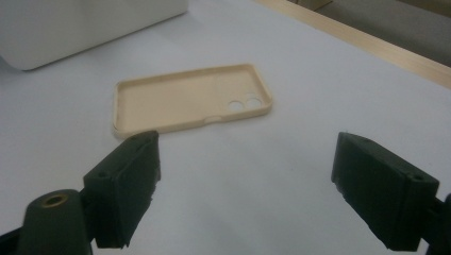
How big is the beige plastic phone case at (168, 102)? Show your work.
True size ≈ 16.9 cm
Endpoints: (114, 111), (265, 88)
Apparent size = sqrt((265 - 114)^2 + (111 - 88)^2) = 153 px
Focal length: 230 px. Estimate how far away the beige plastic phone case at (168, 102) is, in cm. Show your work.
Depth = focal length * true size / apparent size = 230 * 16.9 / 153 = 25.4 cm
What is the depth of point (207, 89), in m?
0.27
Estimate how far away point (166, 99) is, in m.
0.26
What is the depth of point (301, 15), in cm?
44.5
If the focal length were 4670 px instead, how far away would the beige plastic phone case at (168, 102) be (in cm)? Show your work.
Depth = focal length * true size / apparent size = 4670 * 16.9 / 153 = 515.8 cm
